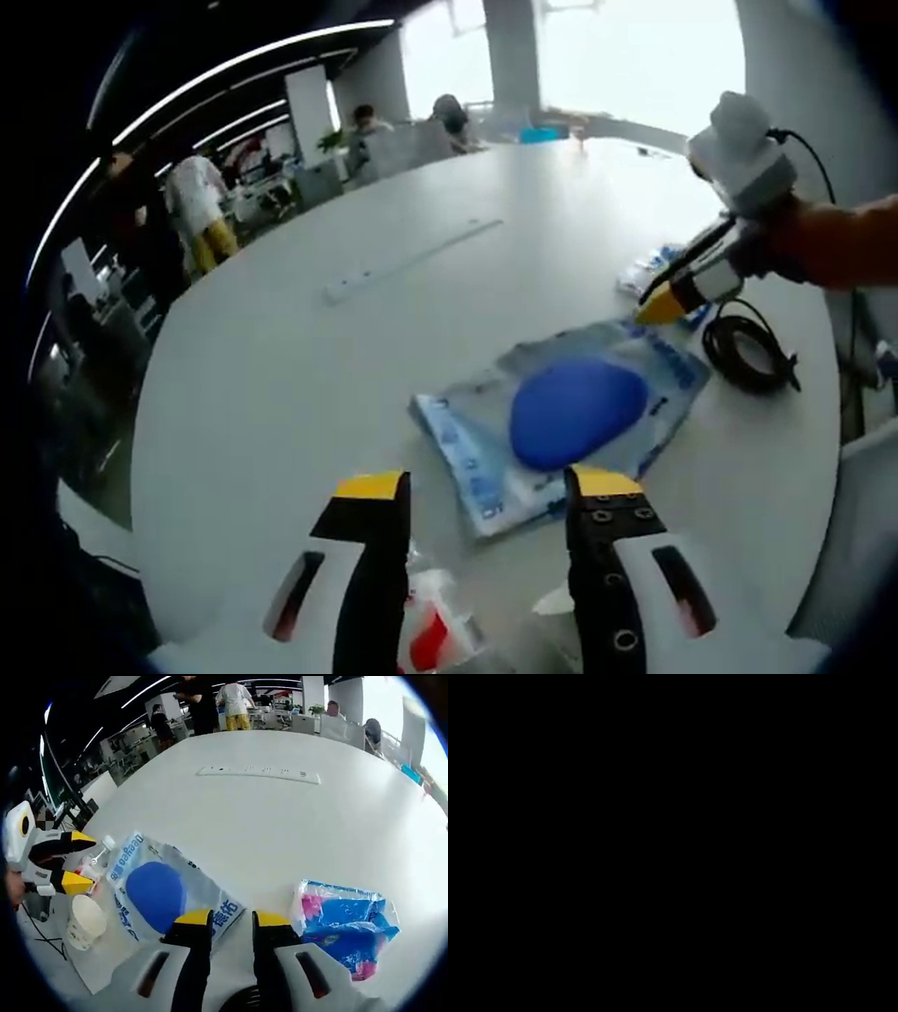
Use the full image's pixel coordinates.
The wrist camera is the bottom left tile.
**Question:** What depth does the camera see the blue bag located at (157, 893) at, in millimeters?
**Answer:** 159 mm

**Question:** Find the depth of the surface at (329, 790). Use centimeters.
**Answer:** 24.0 cm

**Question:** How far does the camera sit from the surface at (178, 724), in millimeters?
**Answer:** 2313 mm

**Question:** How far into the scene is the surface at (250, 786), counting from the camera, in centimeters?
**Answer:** 27.4 cm

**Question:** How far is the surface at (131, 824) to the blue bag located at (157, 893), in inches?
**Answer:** 8.2 in

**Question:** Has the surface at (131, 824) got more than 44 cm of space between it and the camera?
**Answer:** No

